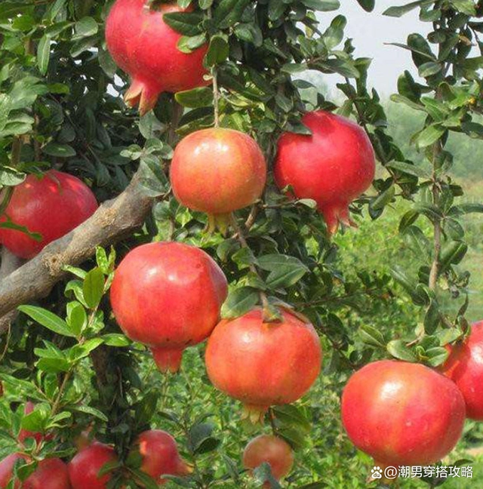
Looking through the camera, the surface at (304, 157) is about one thousand sixty-three millimetres away.
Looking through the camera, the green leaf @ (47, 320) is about one thousand one hundred fifty-nine millimetres away.
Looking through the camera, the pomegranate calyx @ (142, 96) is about one thousand eighty millimetres away.
